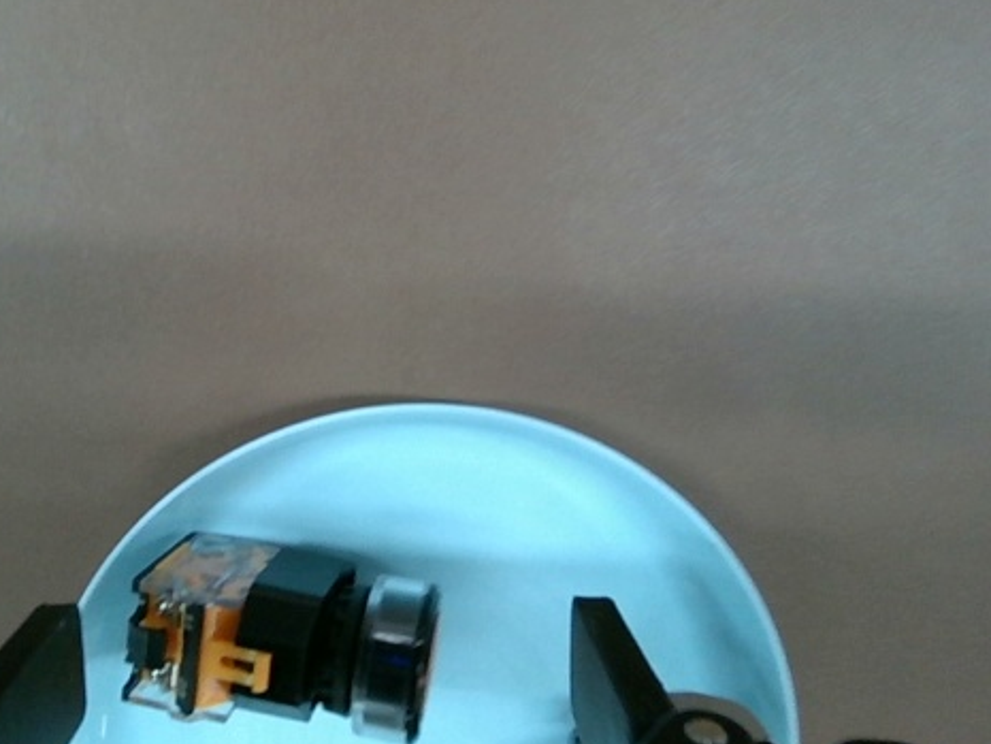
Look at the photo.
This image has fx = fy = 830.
Lining my fingers up with the light blue plate located at (501, 508) takes a sideways move of 0.040 meters to the right.
Along where the gripper points, the separation between its tips and the light blue plate located at (501, 508) is 0.046 meters.
Measured in the wrist cam image, the light blue plate located at (501, 508)'s vertical distance from the end effector's aim line is 0.007 meters up.
